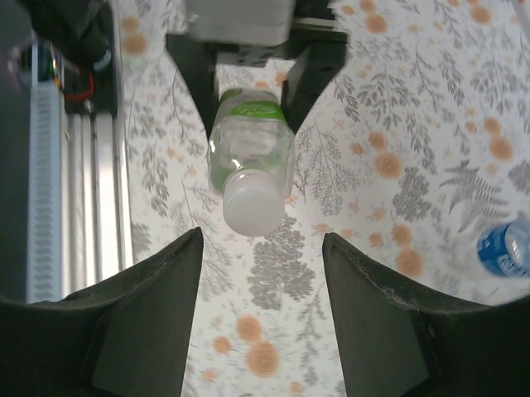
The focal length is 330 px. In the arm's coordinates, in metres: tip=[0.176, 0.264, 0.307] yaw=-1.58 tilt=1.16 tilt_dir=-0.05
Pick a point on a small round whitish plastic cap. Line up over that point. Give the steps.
Small round whitish plastic cap: pixel (252, 196)
Where the gripper would land: (246, 276)
Error right in the image ≈ -0.004 m
Error up in the image ≈ 0.024 m
Image right, in the arm's axes = (cos(yaw), sin(yaw)) = (cos(-1.58), sin(-1.58)) = (-0.009, -1.000)
Image up, in the arm's axes = (-sin(yaw), cos(yaw)) = (1.000, -0.009)
Move = error right · image right + error up · image up = -0.004 · (-0.009, -1.000) + 0.024 · (1.000, -0.009) = (0.024, 0.004) m
Target = tip + move = (0.176, 0.264) + (0.024, 0.004) = (0.200, 0.268) m
Distance to move = √(0.024² + 0.004²) = 0.024 m
Already lined up (within 0.02 m)? 0.024 ≥ 0.02, so no
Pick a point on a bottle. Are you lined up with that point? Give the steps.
Bottle: pixel (251, 148)
Where the gripper would land: (246, 276)
Error right in the image ≈ -0.005 m
Error up in the image ≈ 0.059 m
Image right, in the arm's axes = (cos(yaw), sin(yaw)) = (cos(-1.58), sin(-1.58)) = (-0.009, -1.000)
Image up, in the arm's axes = (-sin(yaw), cos(yaw)) = (1.000, -0.009)
Move = error right · image right + error up · image up = -0.005 · (-0.009, -1.000) + 0.059 · (1.000, -0.009) = (0.059, 0.004) m
Target = tip + move = (0.176, 0.264) + (0.059, 0.004) = (0.235, 0.268) m
Distance to move = √(0.059² + 0.004²) = 0.059 m
Lined up (within 0.02 m)? 0.059 ≥ 0.02, so no
